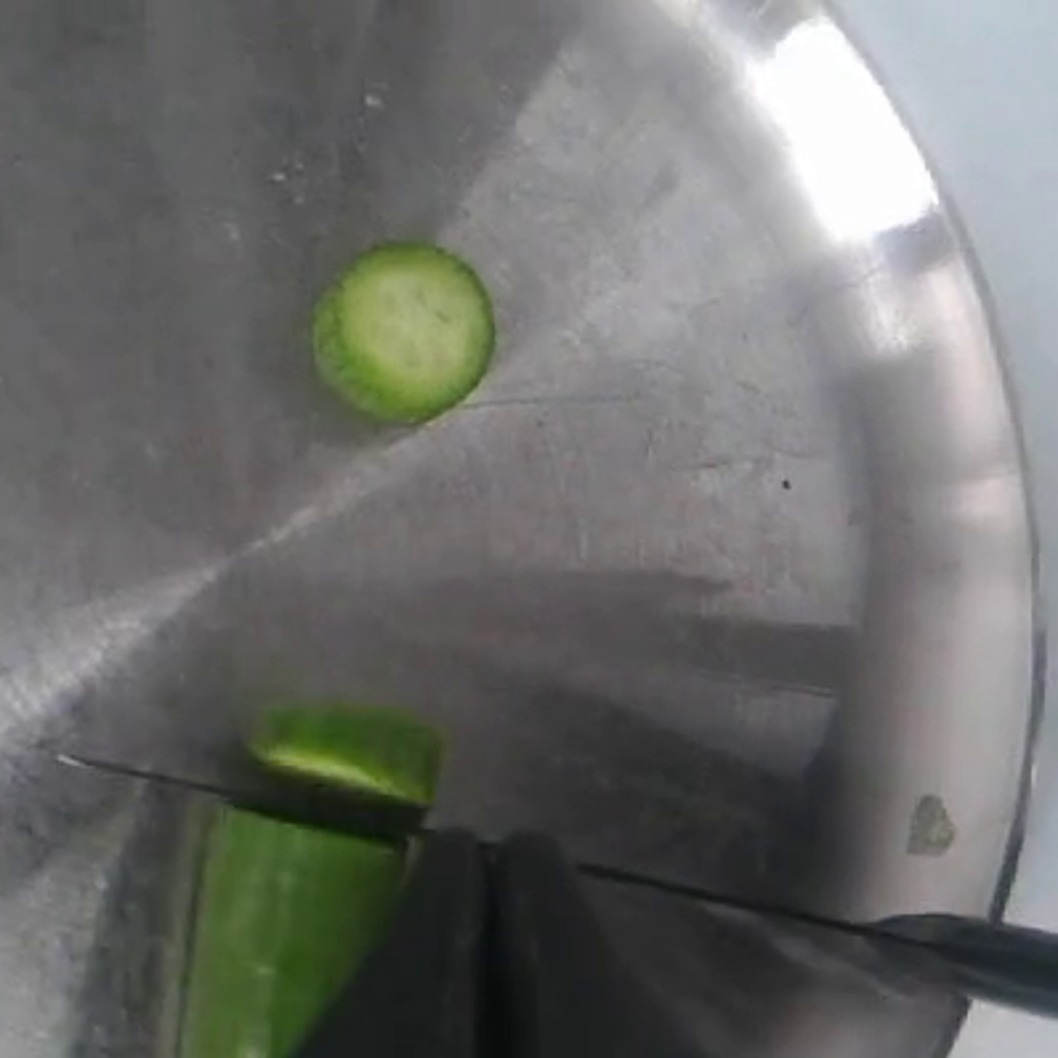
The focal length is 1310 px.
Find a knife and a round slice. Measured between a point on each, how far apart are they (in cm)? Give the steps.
Knife: pixel (745, 913), depth ~ 19.3 cm
Round slice: pixel (405, 330), depth ~ 17.8 cm
Difference in the image plane ~ 9.6 cm
Depth difference = 19.3 - 17.8 = 1.5 cm
Total distance = sqrt(difference in the image plane**2 + depth difference**2) = sqrt(9.6**2 + 1.5**2) = 9.7 cm
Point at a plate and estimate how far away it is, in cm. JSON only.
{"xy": [958, 612], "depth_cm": 21.6}
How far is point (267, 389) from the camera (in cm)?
17.9
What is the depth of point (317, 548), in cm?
17.8
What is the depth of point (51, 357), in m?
0.17
